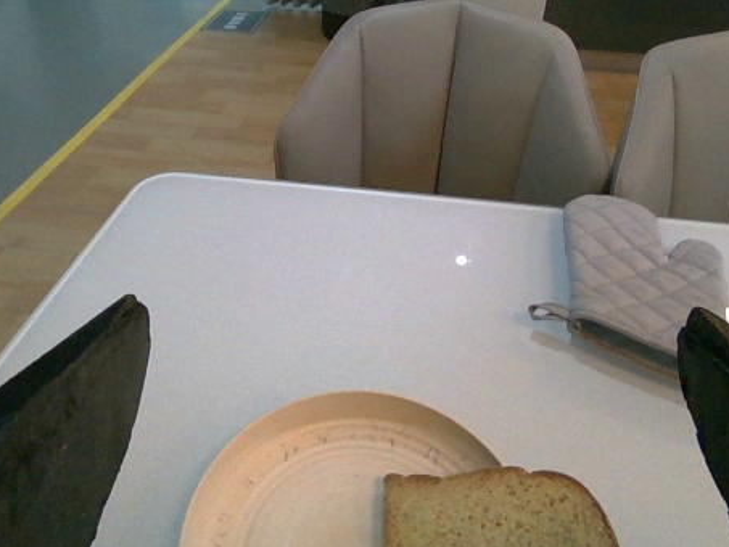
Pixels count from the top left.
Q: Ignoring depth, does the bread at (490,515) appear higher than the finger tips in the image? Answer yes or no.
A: No.
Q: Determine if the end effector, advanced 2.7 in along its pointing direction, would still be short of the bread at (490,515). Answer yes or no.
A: yes
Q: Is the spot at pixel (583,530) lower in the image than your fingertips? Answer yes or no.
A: Yes.
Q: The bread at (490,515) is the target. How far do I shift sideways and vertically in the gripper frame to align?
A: The alignment correction needed for the bread at (490,515) in the tool frame is 7.8 cm to the right and 30.9 cm down.
